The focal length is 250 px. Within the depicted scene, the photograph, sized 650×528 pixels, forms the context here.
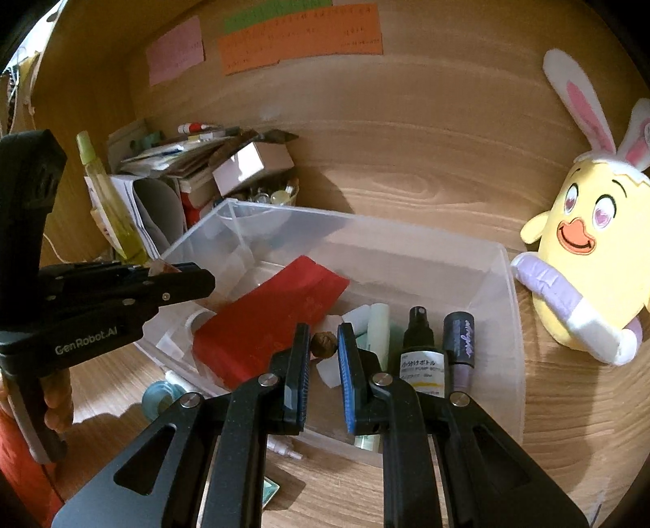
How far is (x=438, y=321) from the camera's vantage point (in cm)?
19.9

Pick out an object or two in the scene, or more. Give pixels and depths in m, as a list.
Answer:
- red packet [268,321]: 0.170 m
- small brown nut-like ball [324,345]: 0.120 m

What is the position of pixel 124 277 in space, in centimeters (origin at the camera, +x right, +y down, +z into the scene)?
(-13.3, 0.5, 13.2)

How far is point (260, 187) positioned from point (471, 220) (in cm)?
25.7

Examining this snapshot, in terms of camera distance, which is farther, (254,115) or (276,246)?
(254,115)

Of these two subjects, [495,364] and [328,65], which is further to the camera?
[328,65]

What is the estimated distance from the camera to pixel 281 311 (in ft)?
0.584

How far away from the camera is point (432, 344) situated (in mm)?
148

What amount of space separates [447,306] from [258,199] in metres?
0.228

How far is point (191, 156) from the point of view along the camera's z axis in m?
0.233

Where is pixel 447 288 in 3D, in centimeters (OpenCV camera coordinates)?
(11.2, 1.6, 20.0)

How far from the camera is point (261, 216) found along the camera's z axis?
231 millimetres

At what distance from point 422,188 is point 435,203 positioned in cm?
2.4

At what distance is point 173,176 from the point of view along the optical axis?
241 millimetres

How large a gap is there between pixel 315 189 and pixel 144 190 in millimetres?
216

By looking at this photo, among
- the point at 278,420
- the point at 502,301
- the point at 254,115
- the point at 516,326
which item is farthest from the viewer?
the point at 254,115

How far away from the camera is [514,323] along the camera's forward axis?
4.29 inches

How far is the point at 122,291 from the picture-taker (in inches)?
3.84
